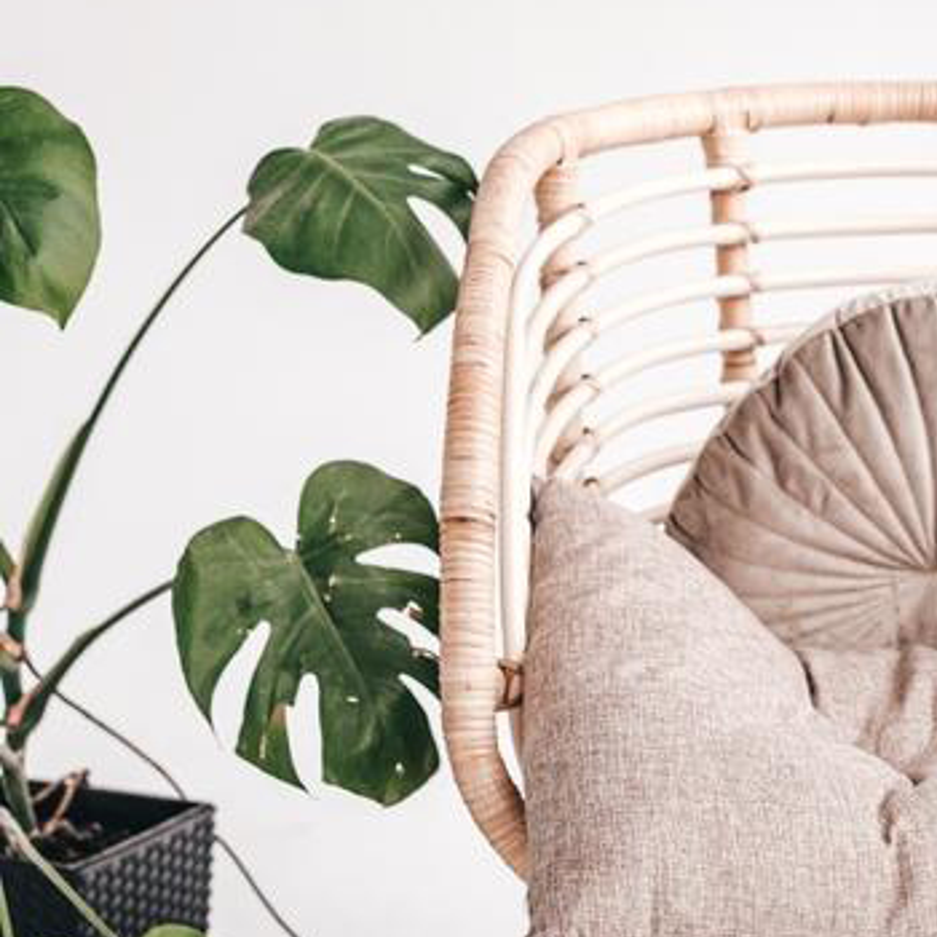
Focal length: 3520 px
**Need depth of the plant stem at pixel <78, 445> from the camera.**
9 ft

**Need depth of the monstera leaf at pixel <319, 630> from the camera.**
8 ft

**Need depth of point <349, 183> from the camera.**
9 ft

